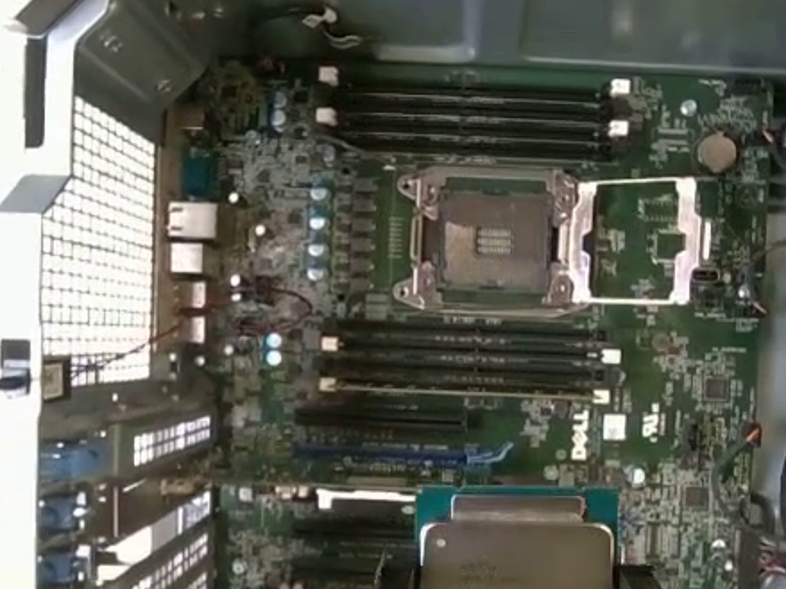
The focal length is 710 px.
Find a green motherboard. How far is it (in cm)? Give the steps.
Pixel: (493, 289)
Endpoints: (215, 351), (756, 351)
Apparent span = 756 - 215 = 541 px
Real span ~ 28.8 cm
Distance from the camera = focal length * real span / apparent span = 710 * 28.8 / 541 = 37.8 cm
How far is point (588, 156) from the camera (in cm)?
36.7
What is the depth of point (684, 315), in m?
0.376
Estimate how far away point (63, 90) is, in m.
0.237
